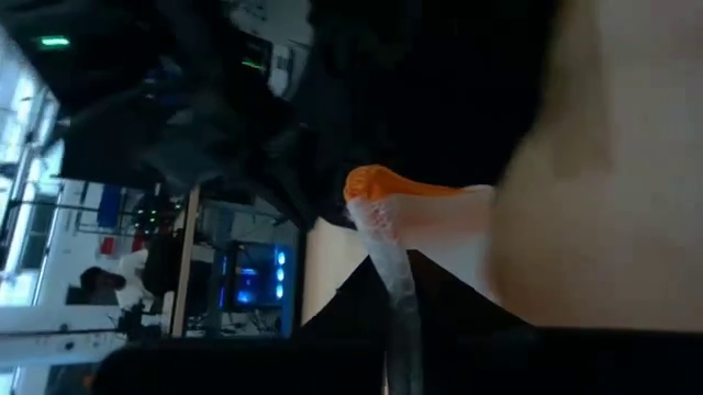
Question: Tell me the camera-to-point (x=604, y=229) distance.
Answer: 24.0 centimetres

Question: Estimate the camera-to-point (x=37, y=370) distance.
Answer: 321.9 centimetres

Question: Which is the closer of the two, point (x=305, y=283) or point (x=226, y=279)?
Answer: Point (x=305, y=283)

